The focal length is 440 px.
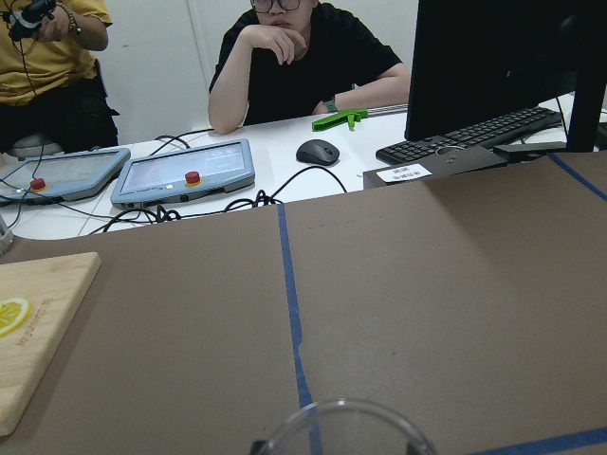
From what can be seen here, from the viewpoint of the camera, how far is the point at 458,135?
96.5 cm

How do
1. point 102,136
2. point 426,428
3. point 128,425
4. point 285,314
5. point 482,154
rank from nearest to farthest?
point 426,428 < point 128,425 < point 285,314 < point 482,154 < point 102,136

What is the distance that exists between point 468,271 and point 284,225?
23.5 cm

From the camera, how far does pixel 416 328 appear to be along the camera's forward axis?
1.303ft

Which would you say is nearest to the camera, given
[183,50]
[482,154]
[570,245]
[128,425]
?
[128,425]

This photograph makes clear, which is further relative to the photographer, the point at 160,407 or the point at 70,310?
the point at 70,310

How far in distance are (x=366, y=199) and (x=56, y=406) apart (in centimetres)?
42.4

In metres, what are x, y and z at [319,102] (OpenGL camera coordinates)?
(0.043, 0.364, -1.295)

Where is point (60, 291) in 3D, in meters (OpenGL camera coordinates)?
(-0.267, -0.072, -0.478)

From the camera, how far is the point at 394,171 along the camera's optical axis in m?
0.75

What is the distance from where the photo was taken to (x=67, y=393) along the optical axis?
38.0 centimetres

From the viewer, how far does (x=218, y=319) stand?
0.44 m

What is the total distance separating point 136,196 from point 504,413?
2.502ft

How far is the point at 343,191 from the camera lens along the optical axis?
859 mm

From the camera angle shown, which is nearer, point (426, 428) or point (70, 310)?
point (426, 428)

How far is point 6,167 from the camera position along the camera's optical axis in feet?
3.97

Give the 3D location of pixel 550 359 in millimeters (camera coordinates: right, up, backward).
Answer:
(198, -108, -352)

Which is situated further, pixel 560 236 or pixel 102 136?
pixel 102 136

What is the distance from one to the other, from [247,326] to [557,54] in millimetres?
658

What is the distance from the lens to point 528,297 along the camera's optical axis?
0.41m

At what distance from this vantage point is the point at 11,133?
149.5 cm

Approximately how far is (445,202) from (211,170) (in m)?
0.54

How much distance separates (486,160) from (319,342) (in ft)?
1.63
